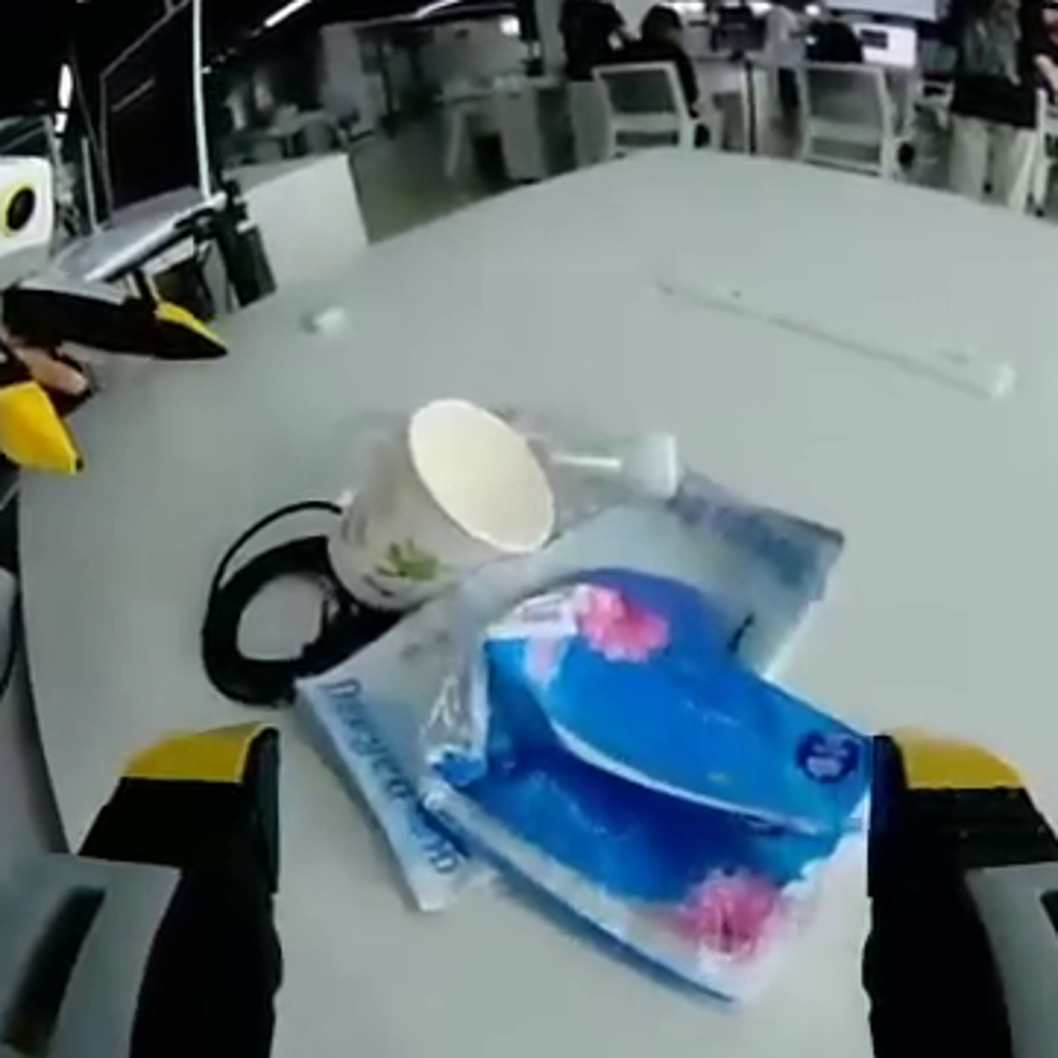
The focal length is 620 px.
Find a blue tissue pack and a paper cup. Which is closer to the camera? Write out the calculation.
Blue tissue pack: at (660, 792), depth ≈ 16.0 cm
Paper cup: at (452, 496), depth ≈ 22.1 cm
Compare the depths: 16.0 < 22.1
Answer: blue tissue pack
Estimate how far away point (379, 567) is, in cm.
24.3
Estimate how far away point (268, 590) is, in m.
0.30
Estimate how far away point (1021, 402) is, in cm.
34.0
